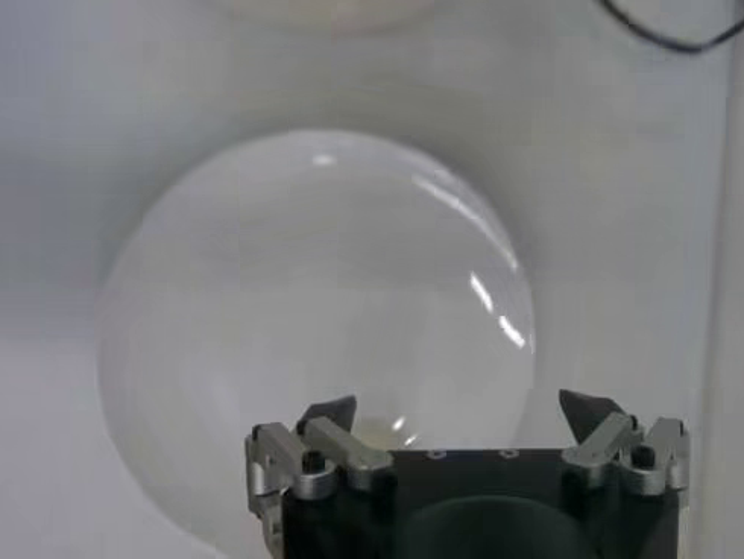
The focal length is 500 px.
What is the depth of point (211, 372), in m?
0.354
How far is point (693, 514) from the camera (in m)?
0.496
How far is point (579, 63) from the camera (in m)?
0.435
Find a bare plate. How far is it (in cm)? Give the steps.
Pixel: (254, 306)
Edge pixels: (106, 418), (507, 232)
Apparent size = √((507 − 106)² + (418 − 232)²) = 442 px
Real size ≈ 31.0 cm
Distance = focal length × real size / apparent size = 500 × 31.0 / 442 = 35.1 cm
